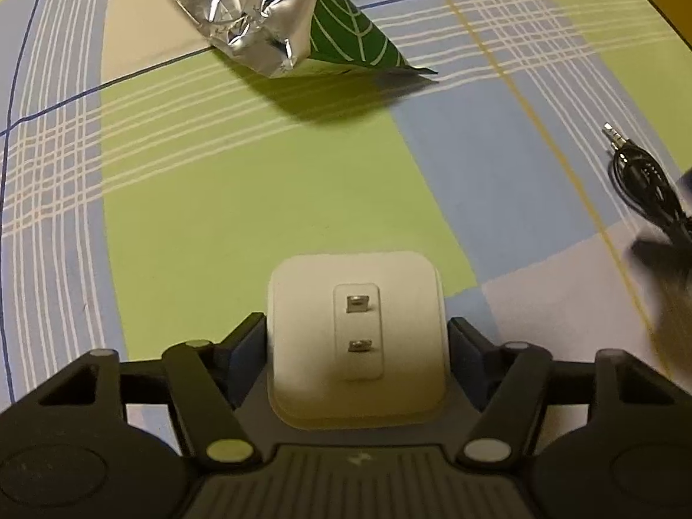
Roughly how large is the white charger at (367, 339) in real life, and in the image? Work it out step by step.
Actual size ≈ 5.6 cm
Endpoints: (269, 343), (446, 337)
Size in pixels = √((446 - 269)² + (343 - 337)²) = 177 px
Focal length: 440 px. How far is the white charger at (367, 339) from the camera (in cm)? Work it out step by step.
Depth = focal length · actual size / size in pixels = 440 · 5.6 / 177 = 13.9 cm
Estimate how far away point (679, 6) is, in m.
0.24
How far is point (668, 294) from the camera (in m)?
0.17
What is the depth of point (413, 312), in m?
0.14
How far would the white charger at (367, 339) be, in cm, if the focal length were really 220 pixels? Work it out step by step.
Depth = focal length · actual size / size in pixels = 220 · 5.6 / 177 = 7.0 cm
